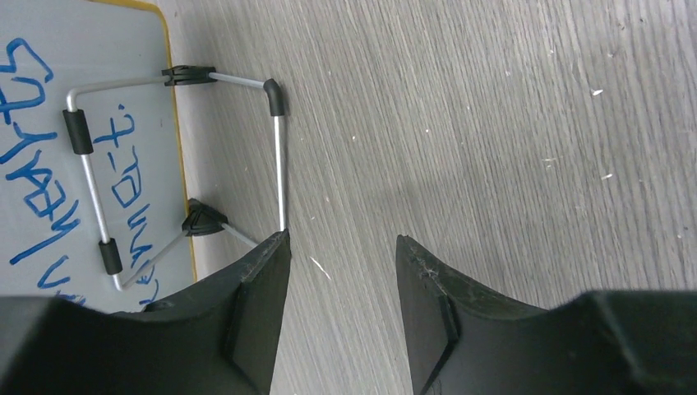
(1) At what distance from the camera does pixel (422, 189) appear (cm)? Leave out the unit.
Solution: 20.7
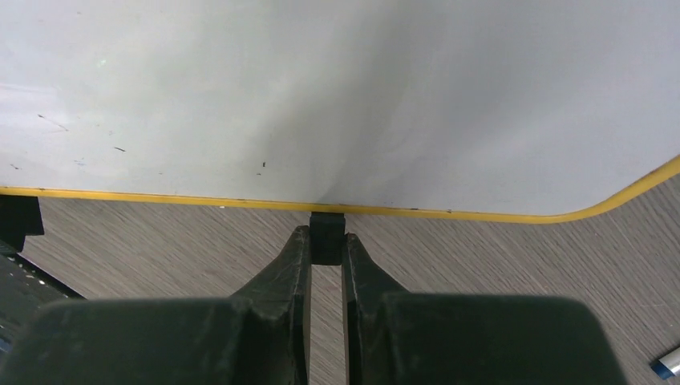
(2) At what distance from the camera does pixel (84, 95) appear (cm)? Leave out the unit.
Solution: 10.9
